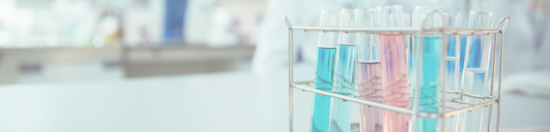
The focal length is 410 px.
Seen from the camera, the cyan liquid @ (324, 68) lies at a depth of 0.39m.
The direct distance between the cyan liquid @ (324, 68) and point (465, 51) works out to 0.13m.
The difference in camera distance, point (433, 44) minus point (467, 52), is -0.07m.
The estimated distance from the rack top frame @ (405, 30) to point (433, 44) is 0.03m.
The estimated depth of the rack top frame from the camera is 0.29m.
